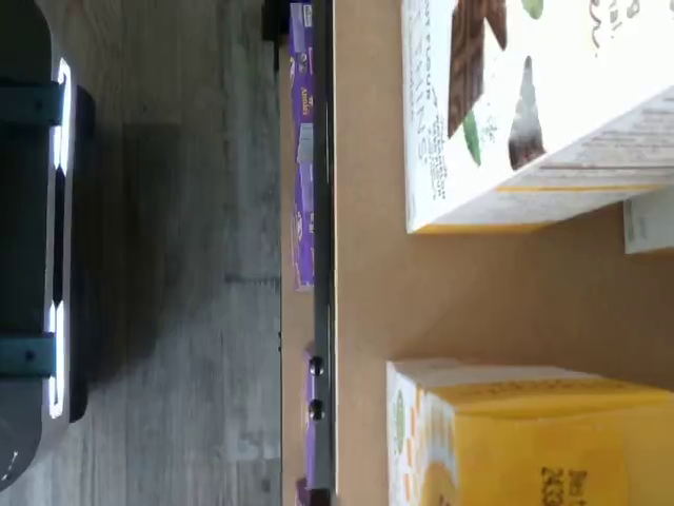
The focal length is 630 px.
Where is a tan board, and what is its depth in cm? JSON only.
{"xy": [369, 296], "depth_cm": 25.7}
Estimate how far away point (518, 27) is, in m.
0.141
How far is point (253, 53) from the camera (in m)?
1.006
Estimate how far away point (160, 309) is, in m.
0.950
